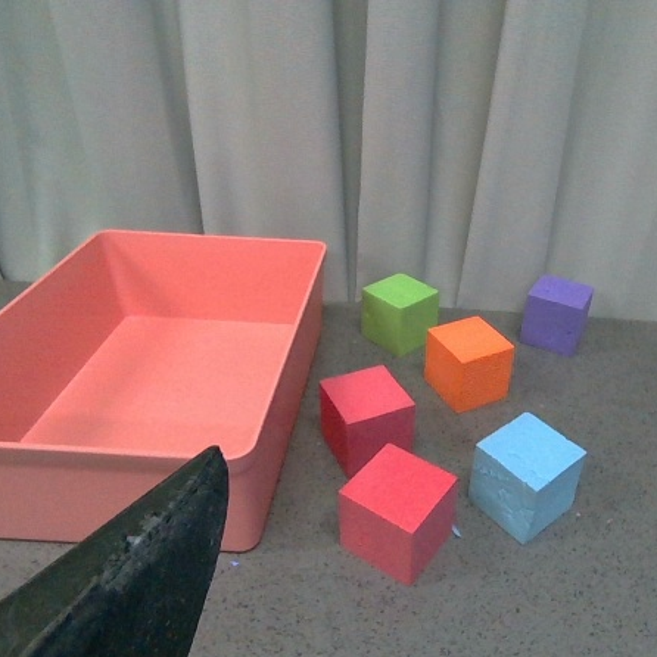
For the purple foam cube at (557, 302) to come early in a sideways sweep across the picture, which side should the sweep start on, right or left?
right

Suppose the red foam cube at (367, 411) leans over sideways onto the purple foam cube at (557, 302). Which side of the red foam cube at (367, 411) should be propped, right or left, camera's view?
right

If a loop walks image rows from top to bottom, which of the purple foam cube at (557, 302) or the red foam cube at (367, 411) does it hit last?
the red foam cube

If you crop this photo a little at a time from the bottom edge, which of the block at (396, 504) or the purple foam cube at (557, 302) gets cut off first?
the block

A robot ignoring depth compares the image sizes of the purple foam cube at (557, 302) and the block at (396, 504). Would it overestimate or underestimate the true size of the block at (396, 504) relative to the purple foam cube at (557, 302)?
overestimate

